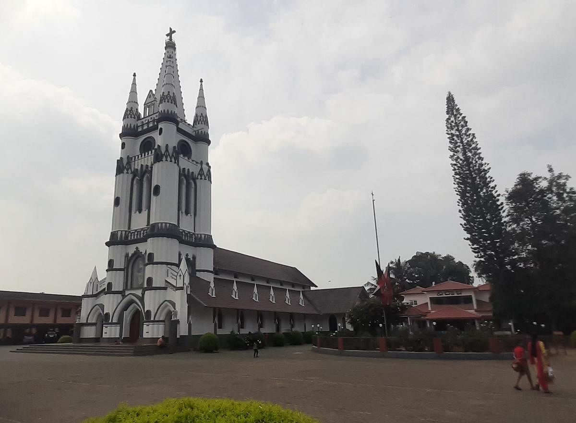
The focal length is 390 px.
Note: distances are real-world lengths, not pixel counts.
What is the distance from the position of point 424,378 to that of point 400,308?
15.7 meters

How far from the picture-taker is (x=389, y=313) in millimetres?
27844

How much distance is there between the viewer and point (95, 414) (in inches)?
336

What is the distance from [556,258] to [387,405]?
2578 centimetres

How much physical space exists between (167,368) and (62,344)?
1880 centimetres

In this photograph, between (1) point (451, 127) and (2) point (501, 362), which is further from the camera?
(1) point (451, 127)

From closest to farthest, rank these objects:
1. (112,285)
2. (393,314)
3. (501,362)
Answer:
(501,362)
(393,314)
(112,285)

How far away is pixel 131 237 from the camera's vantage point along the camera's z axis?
3472 cm

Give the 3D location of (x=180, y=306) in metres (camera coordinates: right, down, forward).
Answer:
(-8.30, 7.34, 29.66)

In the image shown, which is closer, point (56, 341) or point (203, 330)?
point (203, 330)

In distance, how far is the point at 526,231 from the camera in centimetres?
3003

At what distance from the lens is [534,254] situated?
1169 inches

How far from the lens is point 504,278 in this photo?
30.4 meters

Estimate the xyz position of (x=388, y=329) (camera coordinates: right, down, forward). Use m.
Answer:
(7.35, 8.61, 28.14)

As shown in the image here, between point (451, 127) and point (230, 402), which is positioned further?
point (451, 127)

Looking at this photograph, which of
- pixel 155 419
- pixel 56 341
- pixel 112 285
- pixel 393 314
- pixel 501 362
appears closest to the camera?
pixel 155 419

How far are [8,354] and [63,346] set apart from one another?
3.61m

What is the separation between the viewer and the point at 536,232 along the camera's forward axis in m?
29.2

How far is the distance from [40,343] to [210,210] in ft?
71.0

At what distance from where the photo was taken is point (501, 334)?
829 inches

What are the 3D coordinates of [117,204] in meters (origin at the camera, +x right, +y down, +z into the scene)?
(-15.97, -0.65, 36.03)

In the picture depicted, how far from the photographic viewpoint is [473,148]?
34250mm

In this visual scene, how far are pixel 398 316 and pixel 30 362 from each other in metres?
23.5
